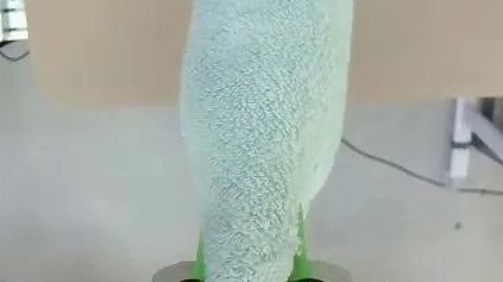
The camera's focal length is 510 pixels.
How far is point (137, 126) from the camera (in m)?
1.542
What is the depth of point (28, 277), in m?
1.737
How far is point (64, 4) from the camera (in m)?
0.545
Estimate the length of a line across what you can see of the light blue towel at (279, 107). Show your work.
Physical size ≈ 4.5 cm
Edge pixels: (181, 100), (342, 113)
Apparent size = √((342 - 181)² + (113 - 100)²) = 162 px
